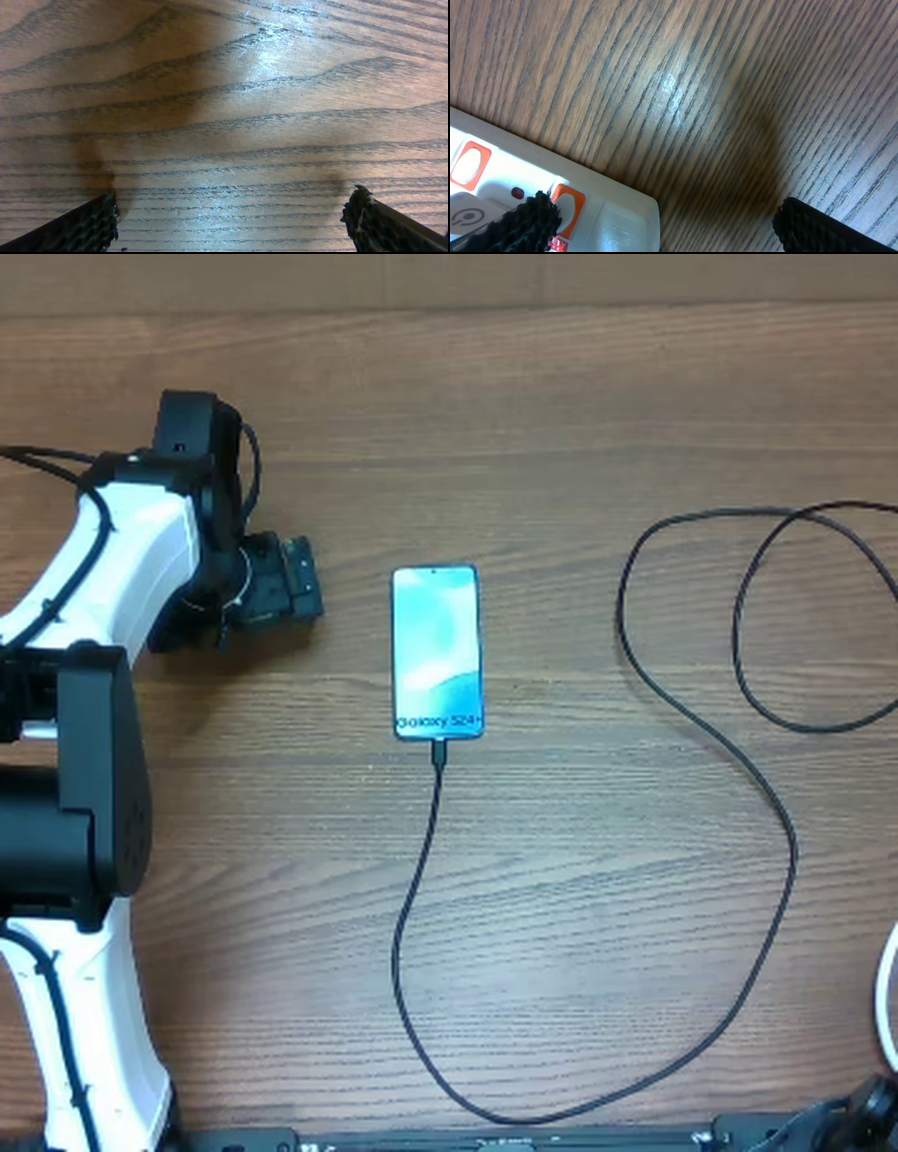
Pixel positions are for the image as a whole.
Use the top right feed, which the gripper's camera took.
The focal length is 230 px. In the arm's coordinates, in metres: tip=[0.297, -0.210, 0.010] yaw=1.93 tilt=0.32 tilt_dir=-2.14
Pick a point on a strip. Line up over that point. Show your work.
Strip: pixel (618, 217)
Spot straight below the gripper: (679, 188)
Error right in the picture ≈ -0.023 m
Error up in the picture ≈ -0.006 m
Picture right, in the arm's axes = (cos(yaw), sin(yaw)) = (cos(1.93), sin(1.93)) = (-0.352, 0.936)
Picture up, in the arm's axes = (-sin(yaw), cos(yaw)) = (-0.936, -0.352)
Move = error right * picture right + error up * picture up = -0.023 * (-0.352, 0.936) + (-0.006) * (-0.936, -0.352) = (0.014, -0.019) m
Goal = tip + move = (0.297, -0.210) + (0.014, -0.019) = (0.311, -0.229) m
Length of the move = sqrt(0.014^2 + (-0.019)^2) = 0.024 m
Lined up already (within 0.02 m)? 0.024 >= 0.02, so no
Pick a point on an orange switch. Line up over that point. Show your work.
Orange switch: pixel (569, 203)
Spot straight below the gripper: (679, 188)
Error right in the picture ≈ -0.047 m
Error up in the picture ≈ -0.003 m
Picture right, in the arm's axes = (cos(yaw), sin(yaw)) = (cos(1.93), sin(1.93)) = (-0.352, 0.936)
Picture up, in the arm's axes = (-sin(yaw), cos(yaw)) = (-0.936, -0.352)
Move = error right * picture right + error up * picture up = -0.047 * (-0.352, 0.936) + (-0.003) * (-0.936, -0.352) = (0.019, -0.043) m
Goal = tip + move = (0.297, -0.210) + (0.019, -0.043) = (0.316, -0.253) m
Length of the move = sqrt(0.019^2 + (-0.043)^2) = 0.047 m
Lined up already (within 0.02 m)? 0.047 >= 0.02, so no
